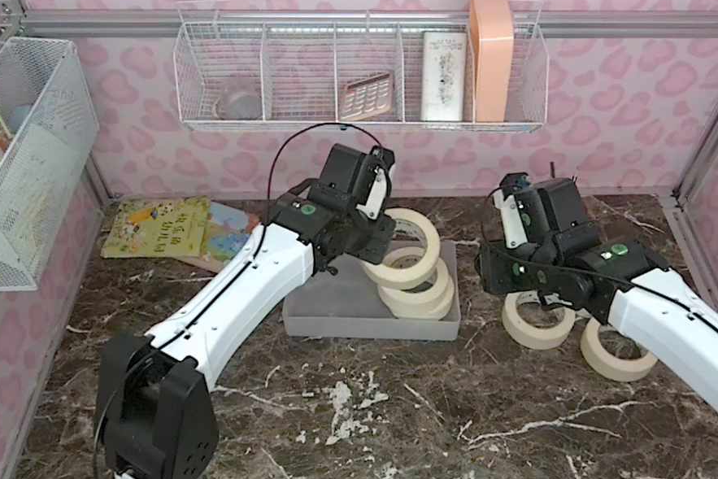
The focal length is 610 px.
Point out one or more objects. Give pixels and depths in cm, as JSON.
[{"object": "small pink calculator", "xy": [362, 97], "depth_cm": 96.3}, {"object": "colourful children's book", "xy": [205, 232], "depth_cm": 116.2}, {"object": "pink rectangular case", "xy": [491, 16], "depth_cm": 83.1}, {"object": "clear tape roll", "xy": [240, 97], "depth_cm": 95.1}, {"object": "grey storage tray", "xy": [341, 301], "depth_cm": 106.5}, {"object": "white paper sheet", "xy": [32, 163], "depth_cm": 87.8}]
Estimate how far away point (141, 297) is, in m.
1.089
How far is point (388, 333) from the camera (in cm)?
101.6
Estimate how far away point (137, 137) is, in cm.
116.3
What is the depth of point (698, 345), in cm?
50.8
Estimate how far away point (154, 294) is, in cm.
109.4
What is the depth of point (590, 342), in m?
0.981
